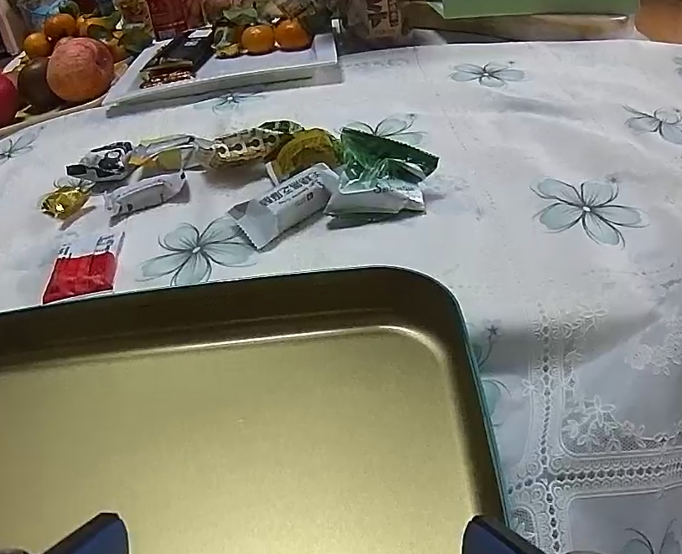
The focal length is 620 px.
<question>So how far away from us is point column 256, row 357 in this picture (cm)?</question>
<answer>30.3 cm</answer>
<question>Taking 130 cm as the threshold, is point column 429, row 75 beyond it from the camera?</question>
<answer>no</answer>
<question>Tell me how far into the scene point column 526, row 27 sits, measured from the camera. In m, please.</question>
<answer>0.668 m</answer>
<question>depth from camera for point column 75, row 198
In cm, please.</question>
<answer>45.9 cm</answer>
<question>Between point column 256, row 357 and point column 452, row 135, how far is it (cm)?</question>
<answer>27.1 cm</answer>
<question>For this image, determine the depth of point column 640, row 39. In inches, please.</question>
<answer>27.6 in</answer>
